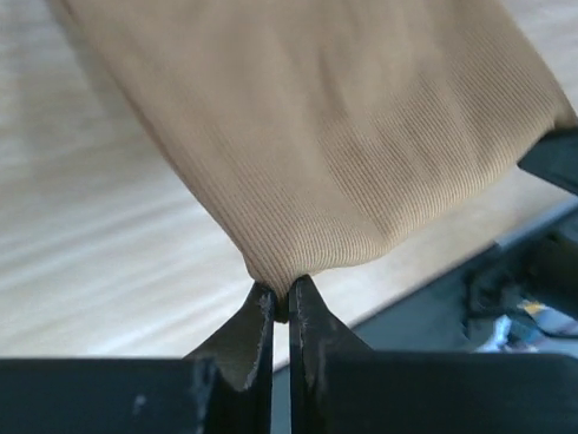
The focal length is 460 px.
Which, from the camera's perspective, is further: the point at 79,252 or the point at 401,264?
the point at 401,264

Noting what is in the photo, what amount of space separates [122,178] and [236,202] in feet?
0.253

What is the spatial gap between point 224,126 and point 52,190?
77mm

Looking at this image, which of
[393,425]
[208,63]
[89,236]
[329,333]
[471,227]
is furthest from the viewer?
[471,227]

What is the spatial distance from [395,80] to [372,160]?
0.039 metres

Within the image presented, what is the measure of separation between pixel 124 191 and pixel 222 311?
8.7 cm

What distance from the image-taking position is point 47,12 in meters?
0.162

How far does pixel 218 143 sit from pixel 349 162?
0.150 feet

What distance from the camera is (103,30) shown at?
159 millimetres

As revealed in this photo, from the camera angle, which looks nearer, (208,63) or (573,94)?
(208,63)

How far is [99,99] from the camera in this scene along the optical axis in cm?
18.0

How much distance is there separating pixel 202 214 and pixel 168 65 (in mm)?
79

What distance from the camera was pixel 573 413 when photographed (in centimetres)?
3.1

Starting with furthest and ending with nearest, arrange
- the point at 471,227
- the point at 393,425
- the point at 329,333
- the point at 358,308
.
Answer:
the point at 471,227 > the point at 358,308 > the point at 329,333 > the point at 393,425

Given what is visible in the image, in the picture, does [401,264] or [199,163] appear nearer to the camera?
[199,163]

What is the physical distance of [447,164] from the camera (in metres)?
0.171

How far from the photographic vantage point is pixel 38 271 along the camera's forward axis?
0.188 metres

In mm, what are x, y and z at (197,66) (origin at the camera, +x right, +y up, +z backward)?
(-32, 53, -166)

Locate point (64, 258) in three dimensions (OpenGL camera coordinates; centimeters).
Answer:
(-9.3, -1.7, -19.3)

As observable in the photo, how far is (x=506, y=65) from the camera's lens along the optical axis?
0.595ft

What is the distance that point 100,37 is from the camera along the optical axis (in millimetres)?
159

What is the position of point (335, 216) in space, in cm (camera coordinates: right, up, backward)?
(1.5, 0.0, -14.9)

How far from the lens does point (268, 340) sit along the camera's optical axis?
0.092 meters
